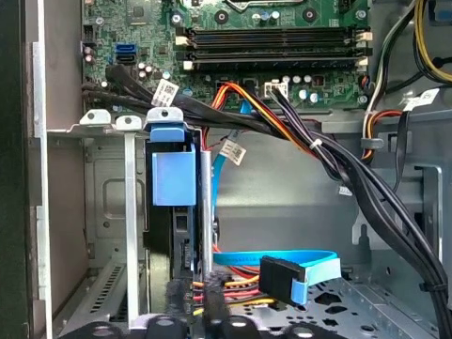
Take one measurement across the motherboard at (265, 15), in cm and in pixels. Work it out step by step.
True span ≈ 24.4 cm
Endpoints: (83, 15), (367, 15)
Span in the image = 367 - 83 = 284 px
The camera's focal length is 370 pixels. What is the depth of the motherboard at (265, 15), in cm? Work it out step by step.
Distance from the camera = focal length × true span / span in the image = 370 × 24.4 / 284 = 31.8 cm
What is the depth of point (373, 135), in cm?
29.8
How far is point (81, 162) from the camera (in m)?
0.33
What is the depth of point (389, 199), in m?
0.23
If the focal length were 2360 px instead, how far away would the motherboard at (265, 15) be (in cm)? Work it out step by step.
Distance from the camera = focal length × true span / span in the image = 2360 × 24.4 / 284 = 202.8 cm
